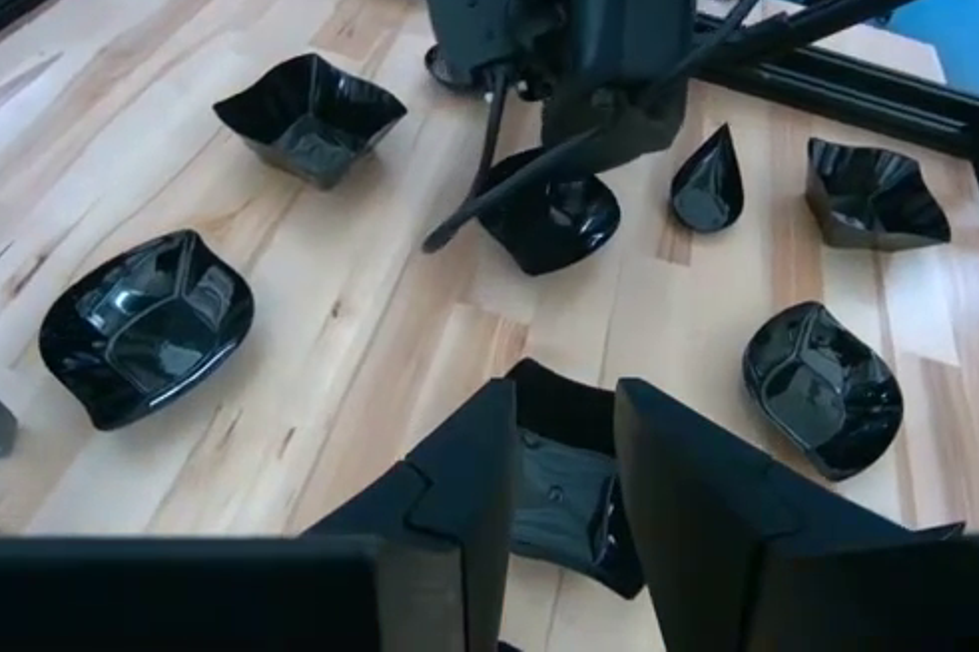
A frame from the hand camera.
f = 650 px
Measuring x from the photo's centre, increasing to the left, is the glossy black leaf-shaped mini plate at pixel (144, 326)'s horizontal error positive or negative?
Positive.
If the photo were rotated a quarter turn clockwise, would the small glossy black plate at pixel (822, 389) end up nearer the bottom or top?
Bottom.
